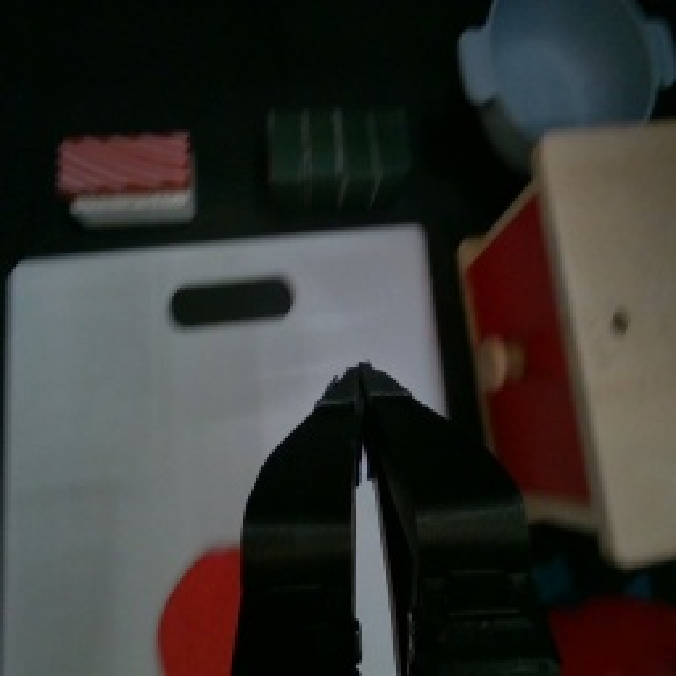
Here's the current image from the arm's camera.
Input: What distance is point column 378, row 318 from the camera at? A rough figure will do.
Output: about 28 centimetres
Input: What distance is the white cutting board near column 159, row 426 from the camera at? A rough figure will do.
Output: about 25 centimetres
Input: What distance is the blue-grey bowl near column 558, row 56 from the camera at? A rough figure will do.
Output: about 35 centimetres
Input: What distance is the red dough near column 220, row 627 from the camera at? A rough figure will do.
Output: about 24 centimetres
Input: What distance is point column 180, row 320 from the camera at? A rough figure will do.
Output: about 27 centimetres
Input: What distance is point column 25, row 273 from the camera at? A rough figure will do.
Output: about 27 centimetres
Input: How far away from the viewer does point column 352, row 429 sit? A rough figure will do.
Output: about 10 centimetres
